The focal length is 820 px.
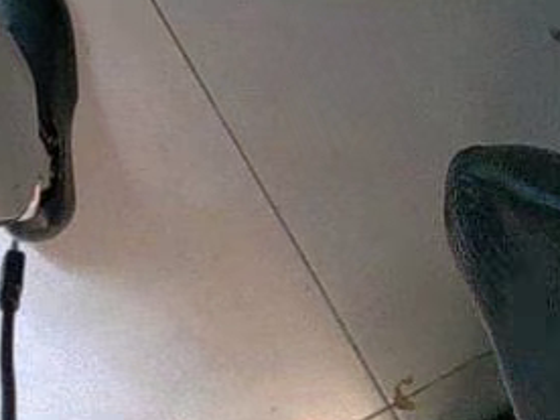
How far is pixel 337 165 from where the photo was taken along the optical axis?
24.87 inches

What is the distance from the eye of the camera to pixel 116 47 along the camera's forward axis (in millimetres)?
584

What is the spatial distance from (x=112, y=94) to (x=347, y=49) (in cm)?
17.6

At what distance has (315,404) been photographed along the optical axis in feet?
2.252

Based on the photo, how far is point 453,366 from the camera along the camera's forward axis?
0.694 meters

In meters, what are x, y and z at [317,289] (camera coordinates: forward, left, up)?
(0.660, -0.027, -0.060)

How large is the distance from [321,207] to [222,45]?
0.477 ft

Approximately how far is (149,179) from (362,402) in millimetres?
248

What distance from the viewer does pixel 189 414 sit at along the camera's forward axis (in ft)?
2.214

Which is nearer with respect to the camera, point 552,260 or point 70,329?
point 552,260

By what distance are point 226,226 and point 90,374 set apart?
16.2 cm

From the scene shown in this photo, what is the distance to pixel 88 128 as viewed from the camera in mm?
599

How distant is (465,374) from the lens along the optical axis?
0.692 m

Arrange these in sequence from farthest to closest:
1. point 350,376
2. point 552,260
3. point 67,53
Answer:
point 350,376 → point 67,53 → point 552,260

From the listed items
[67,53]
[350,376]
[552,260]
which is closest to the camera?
[552,260]

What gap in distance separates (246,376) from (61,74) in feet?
0.918

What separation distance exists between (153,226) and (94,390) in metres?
0.144

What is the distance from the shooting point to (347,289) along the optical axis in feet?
2.171

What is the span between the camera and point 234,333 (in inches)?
26.00

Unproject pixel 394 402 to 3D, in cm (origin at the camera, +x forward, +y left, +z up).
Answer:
(69.5, -8.8, -15.1)

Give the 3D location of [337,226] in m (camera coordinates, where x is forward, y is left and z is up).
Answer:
(0.646, -0.042, -0.011)

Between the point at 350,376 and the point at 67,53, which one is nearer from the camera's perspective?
the point at 67,53
